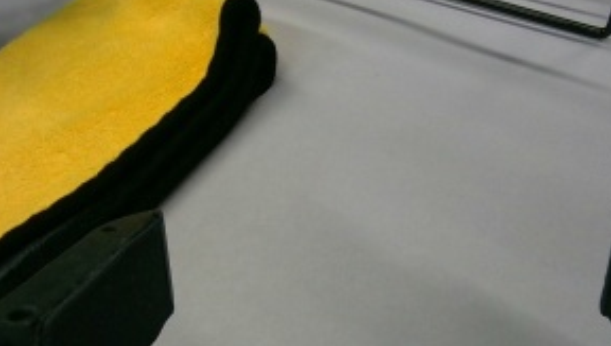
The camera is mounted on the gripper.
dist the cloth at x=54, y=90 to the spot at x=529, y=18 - 22.1 centimetres
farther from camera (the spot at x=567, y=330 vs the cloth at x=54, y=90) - The cloth at x=54, y=90
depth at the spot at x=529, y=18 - 19.6 centimetres
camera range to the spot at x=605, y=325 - 11.7 centimetres
